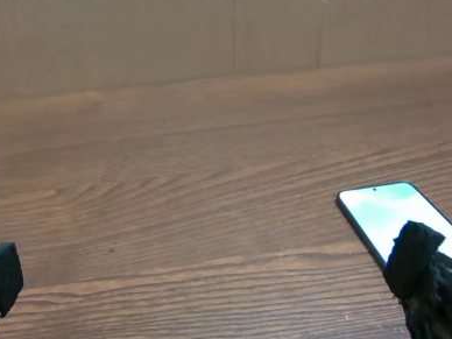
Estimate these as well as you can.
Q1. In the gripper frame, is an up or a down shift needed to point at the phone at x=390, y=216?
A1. Down

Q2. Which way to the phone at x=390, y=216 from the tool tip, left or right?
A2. Right

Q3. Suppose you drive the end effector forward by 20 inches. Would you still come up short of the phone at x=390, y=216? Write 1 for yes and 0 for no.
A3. 0

